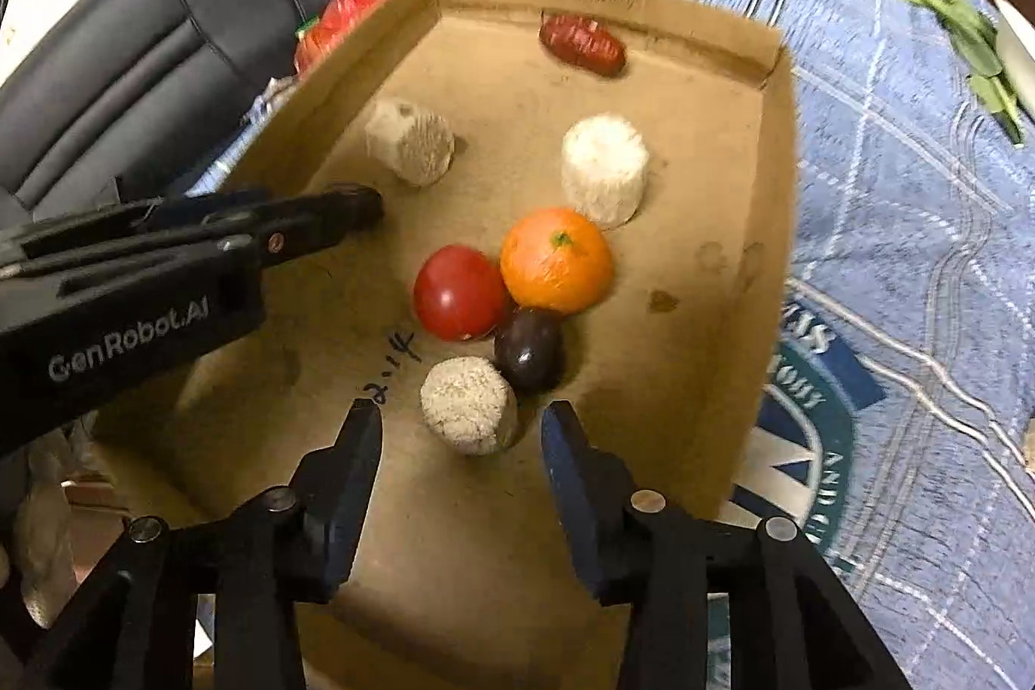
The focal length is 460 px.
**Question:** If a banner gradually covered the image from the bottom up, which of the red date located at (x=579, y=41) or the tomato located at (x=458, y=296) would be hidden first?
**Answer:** The tomato.

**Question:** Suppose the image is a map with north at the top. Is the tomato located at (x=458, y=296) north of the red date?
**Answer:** No.

